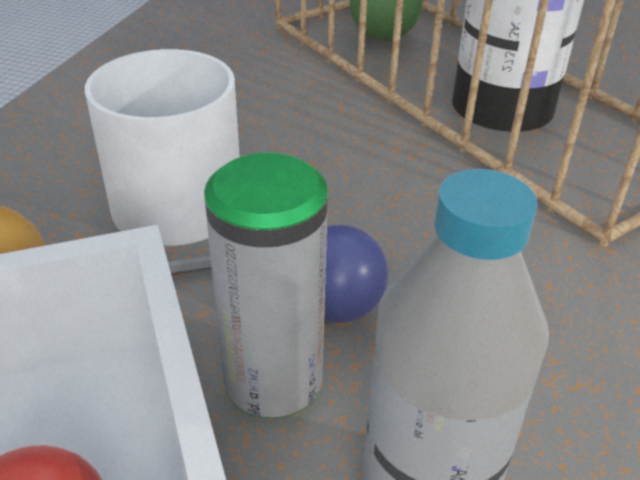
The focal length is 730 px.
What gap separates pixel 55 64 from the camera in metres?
2.181

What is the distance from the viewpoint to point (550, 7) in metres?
0.531

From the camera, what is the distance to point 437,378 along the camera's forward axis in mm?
239

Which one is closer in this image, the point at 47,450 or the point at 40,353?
the point at 47,450

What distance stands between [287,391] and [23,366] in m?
0.148

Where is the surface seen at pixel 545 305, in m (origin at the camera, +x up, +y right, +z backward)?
(-0.040, 0.138, -0.445)

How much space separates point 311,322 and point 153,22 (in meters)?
0.515

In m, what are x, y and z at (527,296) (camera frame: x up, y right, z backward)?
(-0.019, 0.068, -0.238)

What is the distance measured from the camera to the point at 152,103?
509 millimetres

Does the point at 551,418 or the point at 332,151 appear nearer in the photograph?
the point at 551,418

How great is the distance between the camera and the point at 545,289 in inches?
17.94

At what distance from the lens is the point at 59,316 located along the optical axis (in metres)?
0.379

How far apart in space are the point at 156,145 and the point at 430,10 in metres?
0.443

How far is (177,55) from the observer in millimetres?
489

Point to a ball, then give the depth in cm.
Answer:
(352, 274), 39.4 cm

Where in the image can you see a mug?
(162, 149)

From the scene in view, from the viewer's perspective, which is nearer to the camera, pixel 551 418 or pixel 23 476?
pixel 23 476

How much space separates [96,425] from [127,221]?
0.501 ft

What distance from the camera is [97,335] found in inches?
15.60
